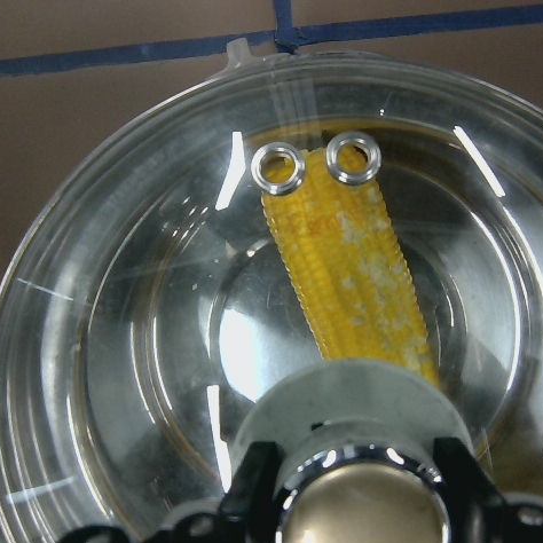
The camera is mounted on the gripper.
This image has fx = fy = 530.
Input: How far across, left or right, is the lid from the jaws, in millimetres? Just the number. Use signs: + is right.
Output: -90
Input: How far is it, along the gripper's heading, from the fingertips to the lid, in millimetres? Just the number.
Output: 93
Input: Would moving the gripper 35 mm in its pointing direction leave it still before the yellow corn cob?
Output: Yes.
Input: how much up/down does the arm need to go, in the end effector's frame, to face the lid straight on
Give it in millimetres. Just the number. Positive means up.
Output: +27
Input: In the gripper's own frame, what's the up/down move from the current aim to the yellow corn cob, in millimetres? Just the number. Positive means up.
Output: +67
Input: Side offset from my fingertips to the yellow corn cob, in millimetres? Just the number. Use signs: + is right.
Output: -4
